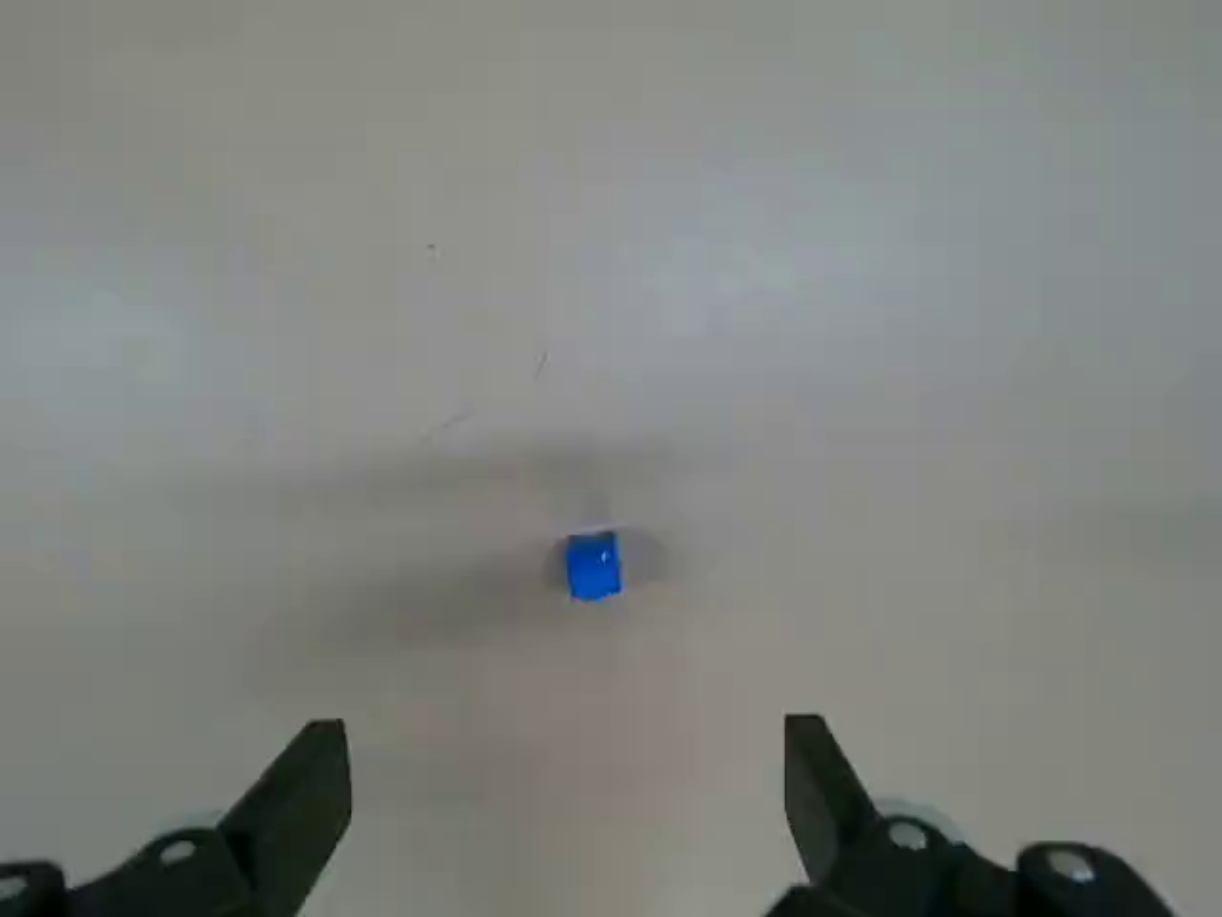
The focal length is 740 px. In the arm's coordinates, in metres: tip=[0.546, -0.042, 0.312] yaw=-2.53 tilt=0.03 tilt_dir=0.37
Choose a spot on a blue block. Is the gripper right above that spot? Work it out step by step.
Blue block: at (592, 554)
Spot straight below the gripper: (615, 496)
Gap right in the image ≈ -0.012 m
Gap up in the image ≈ -0.032 m
Image right, in the arm's axes = (cos(yaw), sin(yaw)) = (cos(-2.53), sin(-2.53)) = (-0.819, -0.574)
Image up, in the arm's axes = (-sin(yaw), cos(yaw)) = (0.574, -0.819)
Move = gap right × image right + gap up × image up = -0.012 × (-0.819, -0.574) + (-0.032) × (0.574, -0.819) = (-0.009, 0.033) m
Target = tip + move = (0.546, -0.042) + (-0.009, 0.033) = (0.537, -0.009) m
Length of the move = √((-0.009)² + 0.033²) = 0.034 m
Lined up (within 0.02 m)? 0.034 ≥ 0.02, so no
